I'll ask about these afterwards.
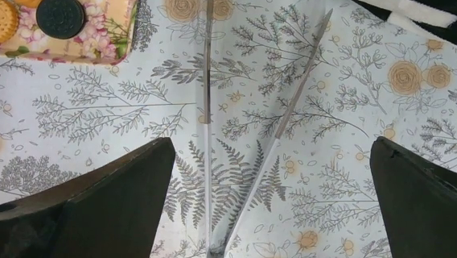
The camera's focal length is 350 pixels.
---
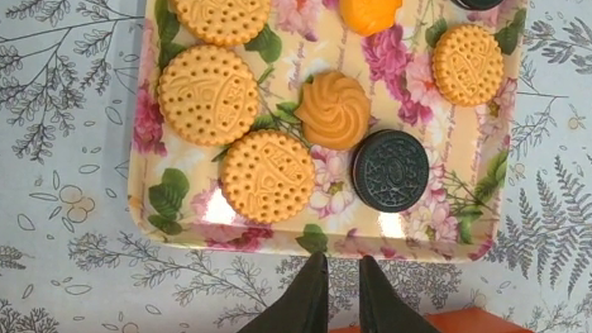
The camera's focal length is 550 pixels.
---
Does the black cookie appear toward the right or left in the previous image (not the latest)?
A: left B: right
A
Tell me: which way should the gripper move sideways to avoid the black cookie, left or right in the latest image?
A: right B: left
B
